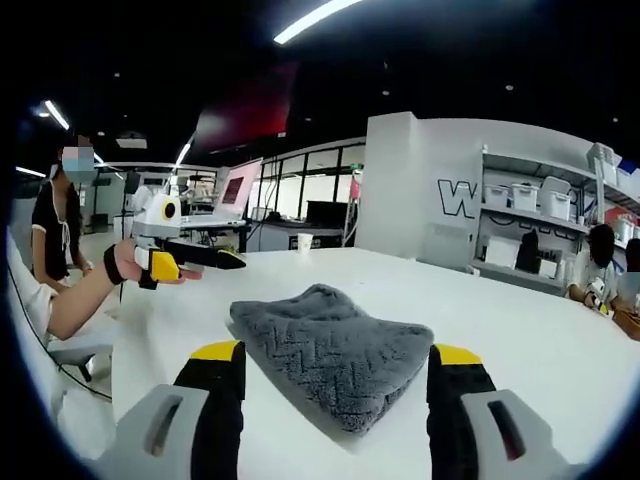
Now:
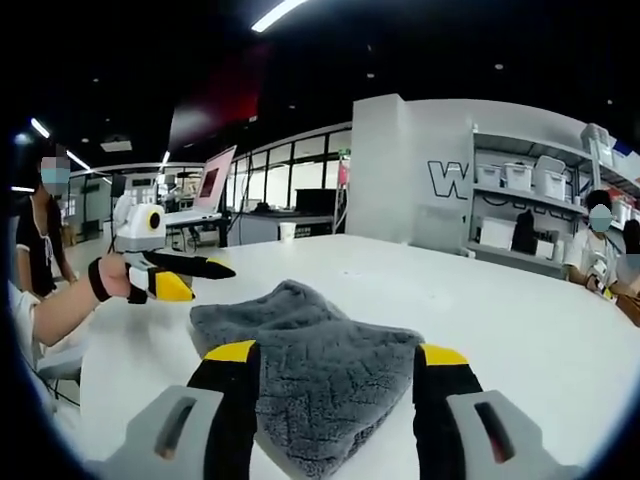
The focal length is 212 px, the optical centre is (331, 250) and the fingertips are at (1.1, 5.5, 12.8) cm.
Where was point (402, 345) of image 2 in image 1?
[416, 335]
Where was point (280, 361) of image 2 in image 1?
[327, 342]
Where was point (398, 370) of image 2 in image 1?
[415, 351]
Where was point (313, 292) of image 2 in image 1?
[343, 294]
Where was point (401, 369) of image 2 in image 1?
[417, 351]
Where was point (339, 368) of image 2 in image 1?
[372, 347]
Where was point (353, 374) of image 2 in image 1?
[382, 351]
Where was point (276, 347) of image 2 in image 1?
[322, 332]
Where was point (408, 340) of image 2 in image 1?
[421, 332]
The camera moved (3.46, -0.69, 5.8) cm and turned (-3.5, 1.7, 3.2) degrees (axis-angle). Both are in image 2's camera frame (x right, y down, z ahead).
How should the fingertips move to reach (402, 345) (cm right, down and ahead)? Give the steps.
Match in image 1: (416, 335)
Lens distortion: noticeable, but triangulation still works here
Corrected for the turn = (416, 335) rotated by (3.5, -1.7, -3.2) degrees = (411, 315)
Disparity in y = 315 − 345 = -30 px
Pixels from centre = 315 − 250 = 65 px
Depth = (focal length × move down − pixels from centre × move ahead) / disparity = (212 × (-0.69) − 65 × 5.8) / (-30) = (-146.28 − 377) / (-30) = -523.28 / (-30) = 17.4 cm
Right of the camera ≈ 6.6 cm
Down from the camera ≈ 8.9 cm
Offset = (right, down, depth) − fingertips = (6.6, 8.9, 17.4) − (1.1, 5.5, 12.8) = (5.5, 3.4, 4.6) cm
Between the fingers? no
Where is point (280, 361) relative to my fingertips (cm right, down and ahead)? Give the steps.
Match in image 1: (327, 342)
Lens distortion: too large to triangulate
Estimated depth ≈ 14.8 cm
Right of the camera ≈ -4.1 cm
Down from the camera ≈ 8.9 cm
Offset = (right, down, depth) − fingertips = (-4.1, 8.9, 14.8) − (1.1, 5.5, 12.8) = (-5.2, 3.4, 2.0) cm
Between the fingers? no
